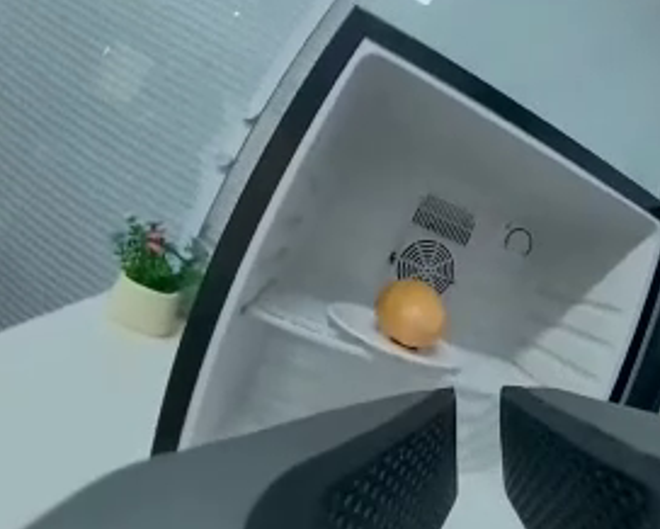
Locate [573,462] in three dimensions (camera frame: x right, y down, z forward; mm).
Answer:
(48, 47, 65)

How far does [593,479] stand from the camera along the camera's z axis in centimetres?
5.8

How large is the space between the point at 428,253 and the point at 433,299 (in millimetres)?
127

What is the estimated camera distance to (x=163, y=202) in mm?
778

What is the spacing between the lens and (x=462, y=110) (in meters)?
0.273

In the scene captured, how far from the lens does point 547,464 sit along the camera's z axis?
3.04 inches

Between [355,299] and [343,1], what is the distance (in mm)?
646

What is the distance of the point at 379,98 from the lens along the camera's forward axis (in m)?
0.329

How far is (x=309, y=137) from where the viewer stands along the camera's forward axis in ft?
0.880

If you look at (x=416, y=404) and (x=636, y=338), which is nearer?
(x=416, y=404)

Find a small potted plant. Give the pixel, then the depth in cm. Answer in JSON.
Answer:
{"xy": [156, 272], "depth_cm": 65.8}

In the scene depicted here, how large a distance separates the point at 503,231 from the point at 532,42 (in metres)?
0.598

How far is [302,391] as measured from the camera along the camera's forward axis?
49.6cm

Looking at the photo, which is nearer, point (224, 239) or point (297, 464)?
point (297, 464)

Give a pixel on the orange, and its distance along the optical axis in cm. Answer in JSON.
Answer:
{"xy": [408, 309], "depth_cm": 35.3}

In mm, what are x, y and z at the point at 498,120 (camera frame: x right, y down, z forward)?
(133, -120, 263)

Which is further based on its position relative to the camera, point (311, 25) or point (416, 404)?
point (311, 25)

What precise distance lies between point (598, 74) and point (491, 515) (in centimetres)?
101.8

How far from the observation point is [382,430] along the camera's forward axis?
8.9cm
